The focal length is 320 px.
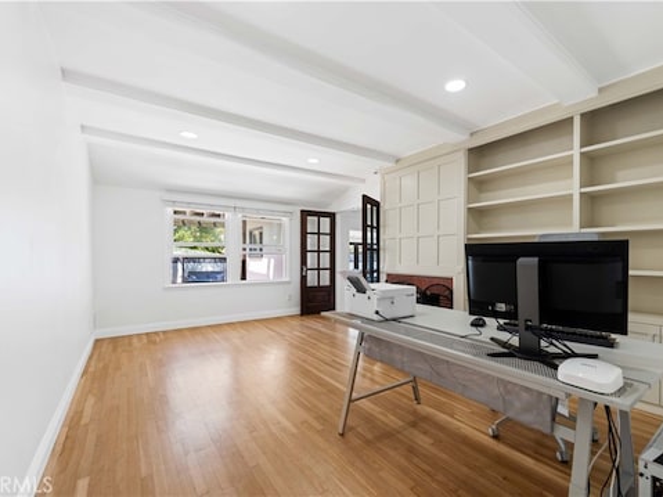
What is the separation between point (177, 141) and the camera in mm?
3942

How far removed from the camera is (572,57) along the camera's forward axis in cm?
207

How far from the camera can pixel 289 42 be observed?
2138mm

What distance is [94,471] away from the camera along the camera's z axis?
1.98 metres

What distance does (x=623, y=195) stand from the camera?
2.54 metres

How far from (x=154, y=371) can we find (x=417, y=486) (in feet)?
9.80

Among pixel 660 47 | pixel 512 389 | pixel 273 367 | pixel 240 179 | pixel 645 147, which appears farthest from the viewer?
pixel 240 179

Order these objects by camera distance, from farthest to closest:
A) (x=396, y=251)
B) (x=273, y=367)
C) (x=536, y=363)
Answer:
(x=396, y=251), (x=273, y=367), (x=536, y=363)

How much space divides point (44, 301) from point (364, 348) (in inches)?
77.6

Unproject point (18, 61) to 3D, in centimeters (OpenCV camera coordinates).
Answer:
(-137, -83, 159)

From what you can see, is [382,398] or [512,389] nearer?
[512,389]

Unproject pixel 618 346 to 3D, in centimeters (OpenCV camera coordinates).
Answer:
(135, 46, 136)

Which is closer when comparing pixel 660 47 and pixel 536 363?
pixel 536 363

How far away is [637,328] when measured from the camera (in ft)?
7.38

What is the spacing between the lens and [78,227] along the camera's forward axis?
11.2ft

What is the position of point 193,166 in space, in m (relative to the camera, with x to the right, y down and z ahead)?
(-1.95, -1.18, 4.90)

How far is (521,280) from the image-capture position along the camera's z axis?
4.23 ft

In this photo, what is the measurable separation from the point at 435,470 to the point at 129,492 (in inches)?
64.2

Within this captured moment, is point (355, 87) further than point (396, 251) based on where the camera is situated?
No

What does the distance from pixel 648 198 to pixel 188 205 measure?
6.08 m

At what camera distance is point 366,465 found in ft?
6.09

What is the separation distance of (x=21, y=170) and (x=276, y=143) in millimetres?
2514

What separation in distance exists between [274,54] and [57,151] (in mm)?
1625
